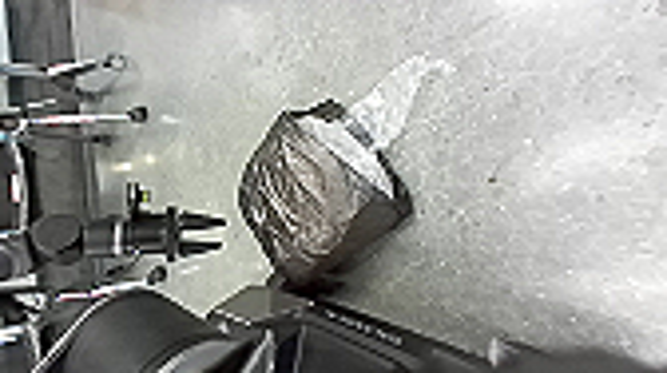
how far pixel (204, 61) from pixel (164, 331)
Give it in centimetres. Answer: Roughly 104.1 centimetres
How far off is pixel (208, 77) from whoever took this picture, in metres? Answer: Roughly 1.151 metres
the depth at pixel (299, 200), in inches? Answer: Roughly 24.0 inches
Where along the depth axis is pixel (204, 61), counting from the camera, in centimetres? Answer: Roughly 115.9 centimetres
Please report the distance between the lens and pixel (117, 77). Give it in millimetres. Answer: Roughly 1723 millimetres
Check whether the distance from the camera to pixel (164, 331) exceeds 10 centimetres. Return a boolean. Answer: True
